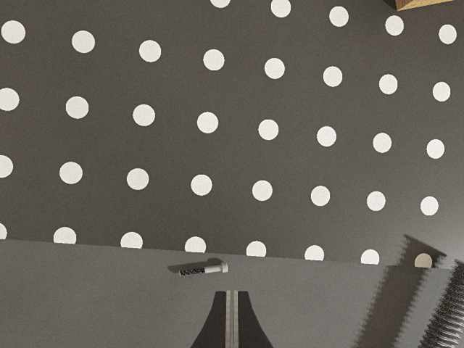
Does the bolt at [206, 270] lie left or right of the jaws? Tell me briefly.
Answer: Confirmed: left.
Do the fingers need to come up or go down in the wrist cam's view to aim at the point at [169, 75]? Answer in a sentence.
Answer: Shift up, then it points at the point at [169, 75].
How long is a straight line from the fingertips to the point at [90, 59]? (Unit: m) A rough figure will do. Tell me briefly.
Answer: About 0.13 m from the point at [90, 59].
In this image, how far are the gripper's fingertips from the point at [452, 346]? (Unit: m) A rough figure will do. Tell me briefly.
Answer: Around 0.13 m to the point at [452, 346].
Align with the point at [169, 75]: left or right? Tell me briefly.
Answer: Left, as far as I can tell.
